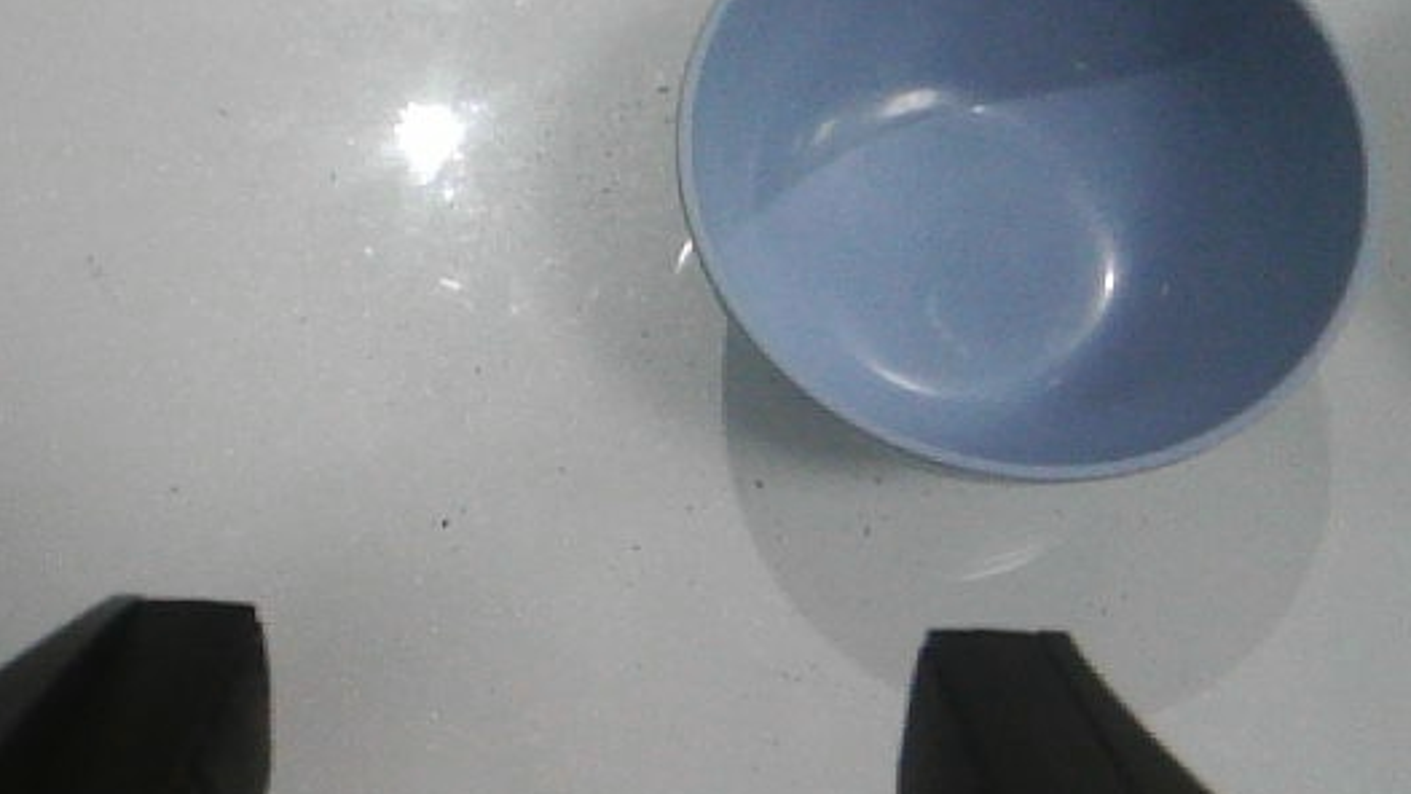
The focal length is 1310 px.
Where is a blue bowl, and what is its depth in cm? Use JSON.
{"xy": [1023, 164], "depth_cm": 31.9}
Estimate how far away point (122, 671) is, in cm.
10.1
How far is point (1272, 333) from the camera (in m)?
0.256
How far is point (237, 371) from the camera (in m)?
0.309
